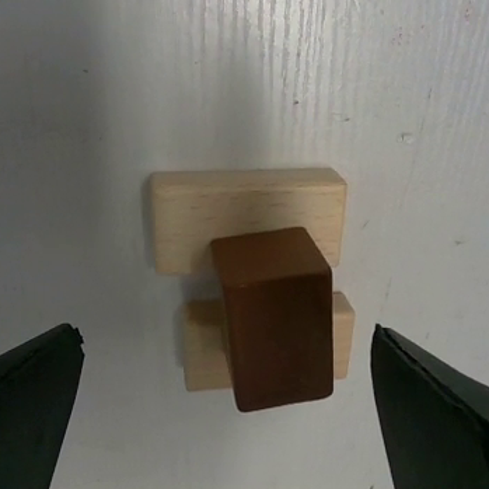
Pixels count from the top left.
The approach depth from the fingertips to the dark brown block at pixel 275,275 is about 9 mm.
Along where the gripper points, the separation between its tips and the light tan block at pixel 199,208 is 36 mm.
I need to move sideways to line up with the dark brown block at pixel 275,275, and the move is 14 mm to the right.
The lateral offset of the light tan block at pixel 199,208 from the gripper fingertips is 8 mm to the left.
